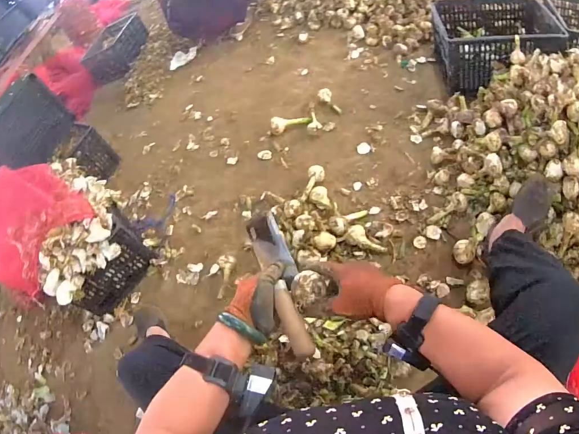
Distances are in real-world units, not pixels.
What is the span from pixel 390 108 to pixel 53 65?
215.1 centimetres

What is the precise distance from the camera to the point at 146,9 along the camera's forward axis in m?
2.203

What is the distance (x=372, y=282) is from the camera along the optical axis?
0.423 m

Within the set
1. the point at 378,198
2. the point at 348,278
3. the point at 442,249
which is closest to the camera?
the point at 348,278

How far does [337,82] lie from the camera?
117.3cm

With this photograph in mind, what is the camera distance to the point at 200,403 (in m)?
0.334

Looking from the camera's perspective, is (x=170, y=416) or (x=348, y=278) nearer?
(x=170, y=416)

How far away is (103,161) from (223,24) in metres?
0.873

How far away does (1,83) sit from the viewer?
8.241 ft

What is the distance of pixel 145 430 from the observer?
30.7 centimetres

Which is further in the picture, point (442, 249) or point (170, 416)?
point (442, 249)

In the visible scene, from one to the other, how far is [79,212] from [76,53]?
1.647 m

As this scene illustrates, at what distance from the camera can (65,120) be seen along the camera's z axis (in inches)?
48.09

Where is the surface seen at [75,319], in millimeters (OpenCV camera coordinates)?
(-709, 369, 987)

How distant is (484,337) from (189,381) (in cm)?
33.0

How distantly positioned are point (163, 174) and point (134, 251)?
0.356 m

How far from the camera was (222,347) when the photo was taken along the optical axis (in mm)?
404

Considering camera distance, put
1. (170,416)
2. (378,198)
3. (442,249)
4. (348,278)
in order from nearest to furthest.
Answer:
(170,416) < (348,278) < (442,249) < (378,198)

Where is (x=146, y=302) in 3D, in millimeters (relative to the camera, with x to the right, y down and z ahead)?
(-422, 266, 964)

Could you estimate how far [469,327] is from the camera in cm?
33.3

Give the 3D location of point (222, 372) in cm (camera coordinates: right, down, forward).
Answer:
(-7.7, 18.9, 38.5)

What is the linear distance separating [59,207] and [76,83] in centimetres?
128.9
